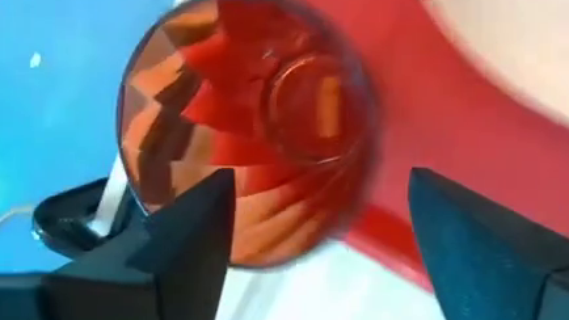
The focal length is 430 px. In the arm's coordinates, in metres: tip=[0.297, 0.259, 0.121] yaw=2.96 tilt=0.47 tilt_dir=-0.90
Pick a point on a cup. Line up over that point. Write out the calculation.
Cup: pixel (247, 118)
Spot straight below the gripper: (346, 174)
Error right in the image ~ -0.032 m
Error up in the image ~ 0.017 m
Image right, in the arm's axes = (cos(yaw), sin(yaw)) = (cos(2.96), sin(2.96)) = (-0.984, 0.181)
Image up, in the arm's axes = (-sin(yaw), cos(yaw)) = (-0.181, -0.984)
Move = error right * image right + error up * image up = -0.032 * (-0.984, 0.181) + 0.017 * (-0.181, -0.984) = (0.028, -0.023) m
New position = tip + move = (0.297, 0.259) + (0.028, -0.023) = (0.325, 0.236) m
Distance to move = sqrt(0.028**2 + (-0.023)**2) = 0.036 m
Lined up already (within 0.02 m)? 0.036 >= 0.02, so no
